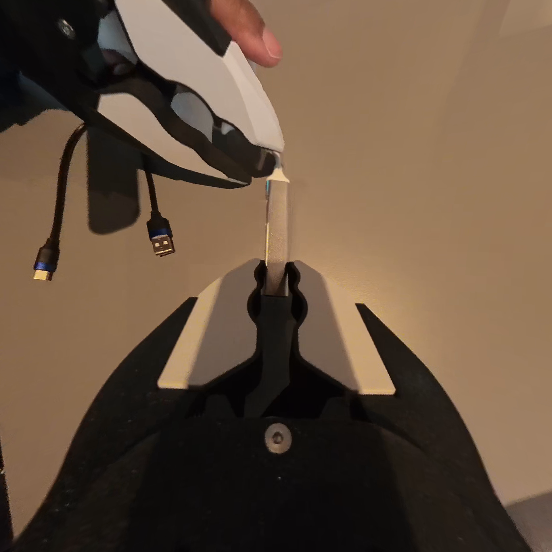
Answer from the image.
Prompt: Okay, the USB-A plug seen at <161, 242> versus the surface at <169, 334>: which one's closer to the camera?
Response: The surface at <169, 334>.

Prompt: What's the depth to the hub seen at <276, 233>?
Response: 14.8 centimetres.

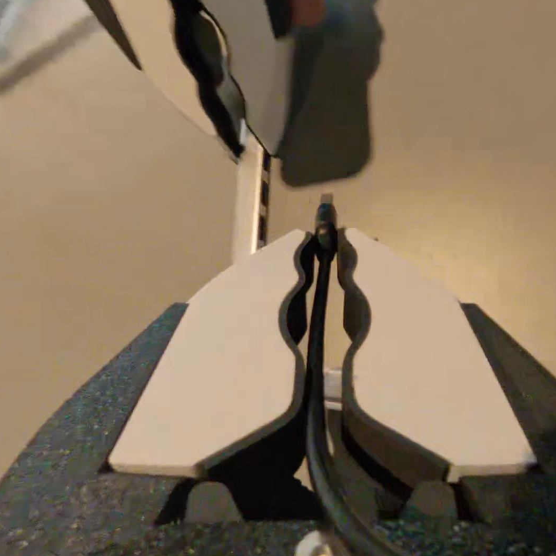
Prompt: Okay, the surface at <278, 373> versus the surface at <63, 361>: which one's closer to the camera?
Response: The surface at <278, 373>.

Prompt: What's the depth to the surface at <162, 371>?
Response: 8.1 centimetres.

